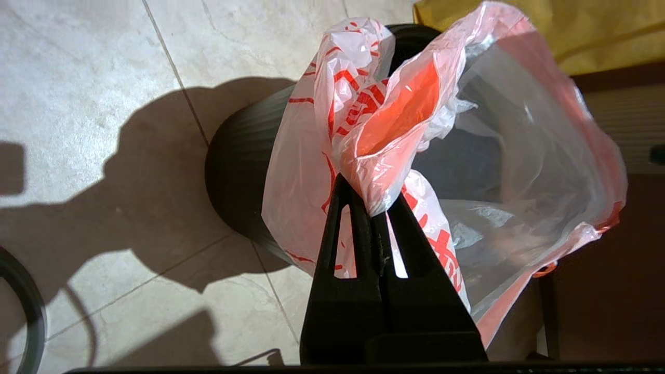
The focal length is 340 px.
What's the straight distance from the surface at (57, 338) over to the surface at (90, 30) (centimetres)? 33.4
Estimate how far from the lens the surface at (271, 284) is. (Unit: centimetres) 51.5
If I'm looking through this camera, how far away is the surface at (57, 338) (centimetres)? 35.9
Depth of the surface at (55, 39) from the viewer (centimetres)? 34.7
